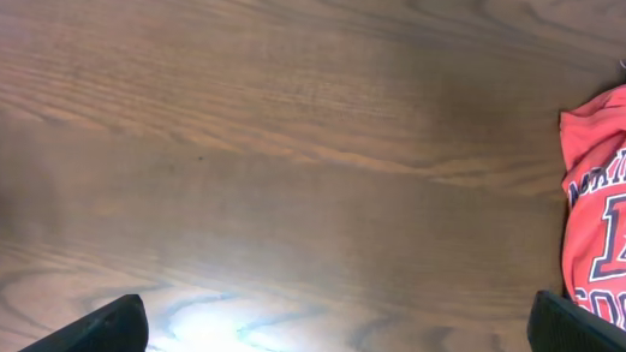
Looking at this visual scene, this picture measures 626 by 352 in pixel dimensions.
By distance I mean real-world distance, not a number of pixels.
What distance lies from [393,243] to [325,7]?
34.4 centimetres

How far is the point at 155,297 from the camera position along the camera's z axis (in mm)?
486

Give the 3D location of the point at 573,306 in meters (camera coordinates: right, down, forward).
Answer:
(0.056, 0.028, 0.080)

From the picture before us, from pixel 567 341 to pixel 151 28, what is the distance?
1.988 feet

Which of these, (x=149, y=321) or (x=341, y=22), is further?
(x=341, y=22)

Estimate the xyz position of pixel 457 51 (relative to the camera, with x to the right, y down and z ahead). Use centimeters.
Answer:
(20.4, -17.6, 54.1)

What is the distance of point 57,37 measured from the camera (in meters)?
0.558

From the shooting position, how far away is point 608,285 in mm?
442

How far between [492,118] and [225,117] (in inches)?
14.23

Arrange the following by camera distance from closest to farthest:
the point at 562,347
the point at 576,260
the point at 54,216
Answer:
the point at 562,347, the point at 576,260, the point at 54,216

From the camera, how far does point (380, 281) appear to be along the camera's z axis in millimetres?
482

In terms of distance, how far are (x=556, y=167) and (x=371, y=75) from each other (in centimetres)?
27.9

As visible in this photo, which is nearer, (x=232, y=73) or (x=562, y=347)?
(x=562, y=347)

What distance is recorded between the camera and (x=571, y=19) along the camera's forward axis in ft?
1.793

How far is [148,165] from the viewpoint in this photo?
0.519 m

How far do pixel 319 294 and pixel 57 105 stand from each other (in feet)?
1.408

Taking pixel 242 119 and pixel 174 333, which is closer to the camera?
pixel 174 333

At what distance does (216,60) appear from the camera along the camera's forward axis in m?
0.546

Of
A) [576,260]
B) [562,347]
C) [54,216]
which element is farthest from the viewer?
[54,216]

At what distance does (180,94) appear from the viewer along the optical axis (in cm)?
53.8

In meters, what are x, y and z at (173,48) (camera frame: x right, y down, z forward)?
(-0.192, -0.176, 0.551)

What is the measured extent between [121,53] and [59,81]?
0.090 m

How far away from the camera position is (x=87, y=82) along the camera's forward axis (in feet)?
1.786
